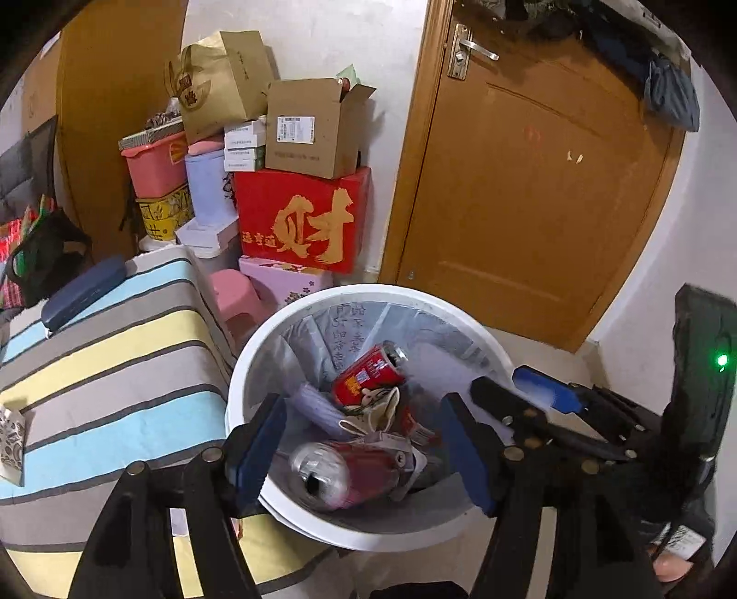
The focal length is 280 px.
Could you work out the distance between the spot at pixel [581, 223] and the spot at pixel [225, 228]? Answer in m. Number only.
1.128
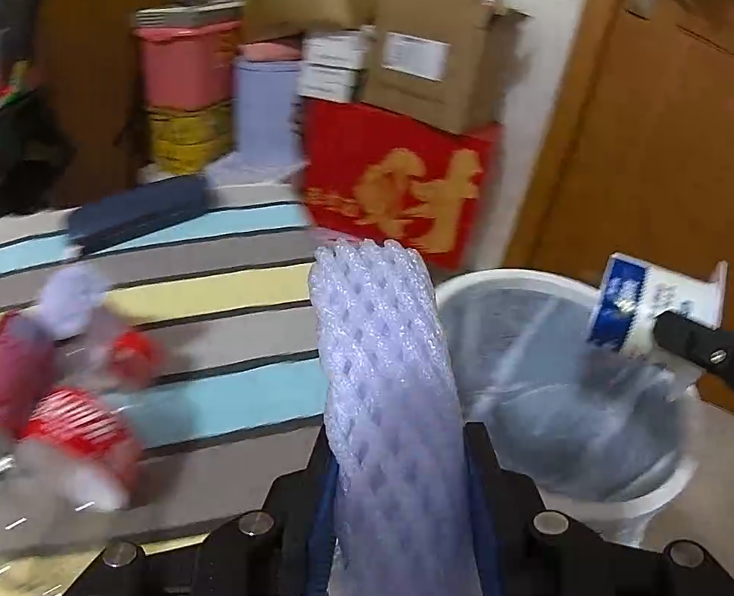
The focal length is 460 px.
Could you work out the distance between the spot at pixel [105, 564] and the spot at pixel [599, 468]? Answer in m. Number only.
0.409
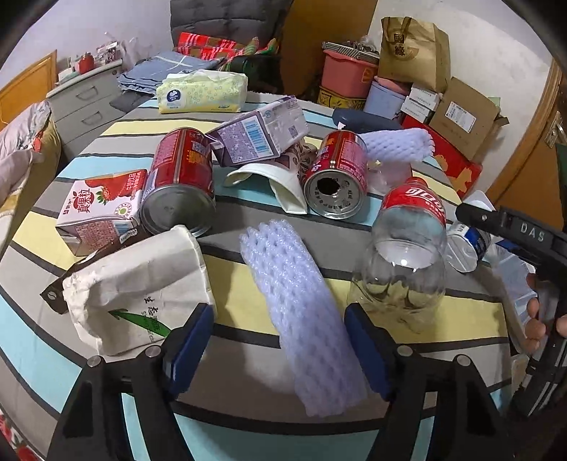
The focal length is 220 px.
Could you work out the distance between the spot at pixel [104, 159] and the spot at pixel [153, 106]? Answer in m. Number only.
0.168
